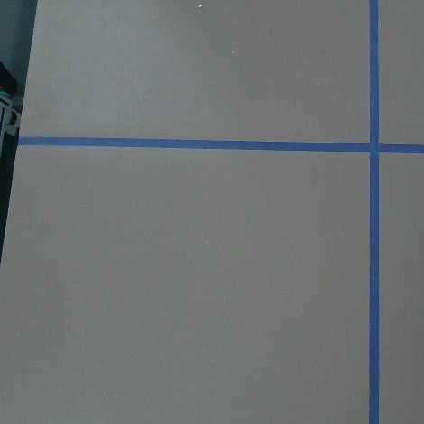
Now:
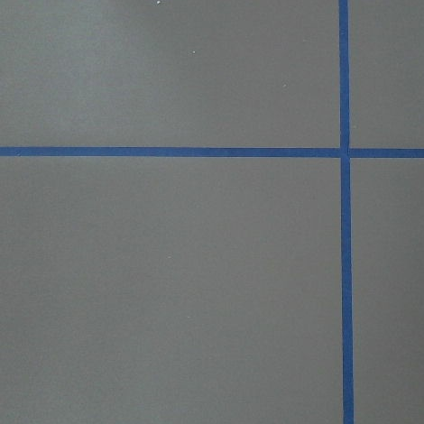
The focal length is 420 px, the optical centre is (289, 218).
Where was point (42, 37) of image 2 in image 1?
[92, 36]
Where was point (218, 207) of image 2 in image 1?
[254, 196]
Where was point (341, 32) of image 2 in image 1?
[371, 35]
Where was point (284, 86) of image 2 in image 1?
[317, 84]
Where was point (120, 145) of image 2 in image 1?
[163, 138]
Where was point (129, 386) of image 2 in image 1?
[167, 362]
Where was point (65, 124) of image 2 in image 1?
[112, 118]
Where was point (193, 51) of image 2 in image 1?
[232, 52]
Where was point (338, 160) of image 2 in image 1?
[368, 154]
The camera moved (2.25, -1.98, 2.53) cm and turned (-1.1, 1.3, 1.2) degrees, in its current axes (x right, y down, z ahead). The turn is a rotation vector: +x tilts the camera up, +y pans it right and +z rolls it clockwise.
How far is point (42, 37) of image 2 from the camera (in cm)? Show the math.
In image 1: (92, 36)
Lens distortion: small
Corrected for the turn = (92, 36) rotated by (1.1, -1.3, -1.2) degrees = (75, 29)
Disparity in x = 75 - 42 = 33 px
Pixels from centre = 75 - 289 = -214 px
Depth = (focal length * move right - pixels from centre * move ahead) / disparity = (420 * 2.25 - (-214) * 2.53) / 33 = (945 - (-541.42)) / 33 = 1486.42 / 33 = 45.0 cm
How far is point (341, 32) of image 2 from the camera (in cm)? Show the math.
In image 1: (371, 35)
Lens distortion: small
Corrected for the turn = (371, 35) rotated by (1.1, -1.3, -1.2) degrees = (358, 25)
Disparity in x = 358 - 341 = 17 px
Pixels from centre = 358 - 289 = 69 px
Depth = (focal length * move right - pixels from centre * move ahead) / disparity = (420 * 2.25 - 69 * 2.53) / 17 = (945 - 174.57) / 17 = 770.43 / 17 = 45.3 cm
